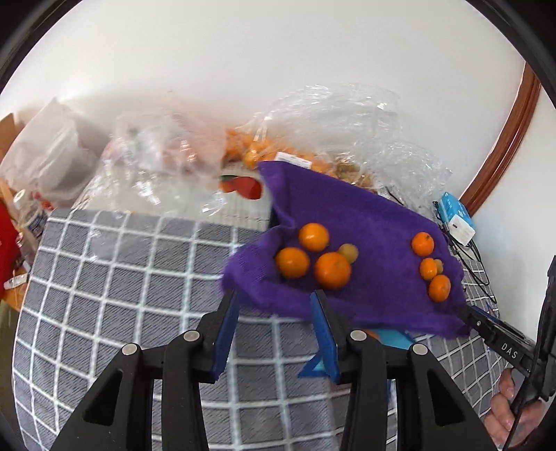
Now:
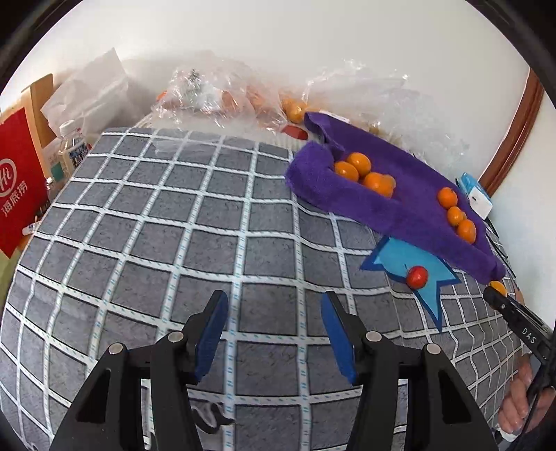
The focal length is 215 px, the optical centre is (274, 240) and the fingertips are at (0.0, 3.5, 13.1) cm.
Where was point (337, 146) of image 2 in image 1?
[286, 223]
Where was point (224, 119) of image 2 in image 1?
[167, 180]
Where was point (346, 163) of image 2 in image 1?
[294, 249]
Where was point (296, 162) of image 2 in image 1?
[232, 270]
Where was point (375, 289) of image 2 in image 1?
[312, 395]
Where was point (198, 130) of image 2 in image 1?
[136, 212]
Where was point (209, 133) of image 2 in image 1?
[147, 214]
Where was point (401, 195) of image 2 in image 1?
[362, 264]
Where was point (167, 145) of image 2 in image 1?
[106, 240]
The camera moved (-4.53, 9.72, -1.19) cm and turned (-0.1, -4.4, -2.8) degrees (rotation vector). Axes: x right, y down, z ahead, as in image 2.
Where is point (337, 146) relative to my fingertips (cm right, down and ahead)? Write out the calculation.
In image 1: (286, 223)
Lens distortion: too large to triangulate
Depth by eye ≈ 24.1 cm
Right of the camera ≈ 7.9 cm
Down from the camera ≈ -11.9 cm
From the fingertips = (right, down, depth) - fingertips = (7.9, -11.9, 24.1) - (0.0, 3.5, 13.1) = (7.9, -15.4, 11.0) cm
Is that point where the fingertips would close? no
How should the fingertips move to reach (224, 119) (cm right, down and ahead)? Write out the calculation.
In image 1: (167, 180)
Lens distortion: too large to triangulate
Depth by eye ≈ 23.9 cm
Right of the camera ≈ -6.5 cm
Down from the camera ≈ -15.7 cm
From the fingertips = (right, down, depth) - fingertips = (-6.5, -15.7, 23.9) - (0.0, 3.5, 13.1) = (-6.5, -19.2, 10.8) cm
Is that point where the fingertips would close? no
